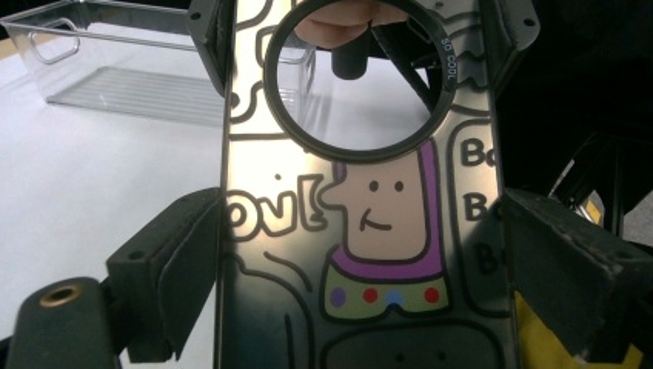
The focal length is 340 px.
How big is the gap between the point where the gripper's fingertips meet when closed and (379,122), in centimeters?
24.5

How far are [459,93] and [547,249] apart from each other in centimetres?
4.7

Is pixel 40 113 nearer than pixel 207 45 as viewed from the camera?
No

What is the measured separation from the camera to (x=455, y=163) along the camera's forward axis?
0.302 feet

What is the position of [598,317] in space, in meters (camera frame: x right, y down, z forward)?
(0.048, 0.023, 0.058)

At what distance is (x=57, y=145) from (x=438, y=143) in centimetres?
31.3

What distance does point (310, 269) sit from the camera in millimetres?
85

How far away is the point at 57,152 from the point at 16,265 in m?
0.11

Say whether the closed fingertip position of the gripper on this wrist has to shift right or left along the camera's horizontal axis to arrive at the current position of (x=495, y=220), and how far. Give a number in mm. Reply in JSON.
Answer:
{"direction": "right", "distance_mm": 35}

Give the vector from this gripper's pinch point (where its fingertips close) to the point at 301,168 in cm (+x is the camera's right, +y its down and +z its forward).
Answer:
(-1.7, -1.2, -2.0)

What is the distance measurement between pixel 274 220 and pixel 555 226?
6.5 cm

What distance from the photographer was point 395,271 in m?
0.09

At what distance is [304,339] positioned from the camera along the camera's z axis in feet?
0.27

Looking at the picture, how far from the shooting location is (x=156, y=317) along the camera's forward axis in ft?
0.20

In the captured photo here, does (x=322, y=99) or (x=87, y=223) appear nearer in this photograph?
(x=87, y=223)

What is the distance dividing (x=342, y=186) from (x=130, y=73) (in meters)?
0.28

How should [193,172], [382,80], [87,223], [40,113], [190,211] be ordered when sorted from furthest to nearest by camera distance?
1. [382,80]
2. [40,113]
3. [193,172]
4. [87,223]
5. [190,211]

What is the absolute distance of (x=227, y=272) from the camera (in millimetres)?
86

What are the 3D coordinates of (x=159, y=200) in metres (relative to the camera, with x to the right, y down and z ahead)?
(-0.119, 0.011, 0.237)

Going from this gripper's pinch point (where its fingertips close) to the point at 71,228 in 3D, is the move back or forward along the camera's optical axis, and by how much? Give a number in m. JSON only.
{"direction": "forward", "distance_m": 0.098}

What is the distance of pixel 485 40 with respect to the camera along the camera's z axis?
96 millimetres

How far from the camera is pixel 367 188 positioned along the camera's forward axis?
0.302ft

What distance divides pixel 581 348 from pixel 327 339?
0.170ft

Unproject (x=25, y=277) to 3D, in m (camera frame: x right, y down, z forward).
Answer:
(-0.167, 0.051, 0.183)

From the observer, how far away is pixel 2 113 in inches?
11.87

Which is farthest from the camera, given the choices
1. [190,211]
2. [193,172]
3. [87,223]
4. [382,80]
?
[382,80]

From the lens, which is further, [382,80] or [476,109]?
[382,80]
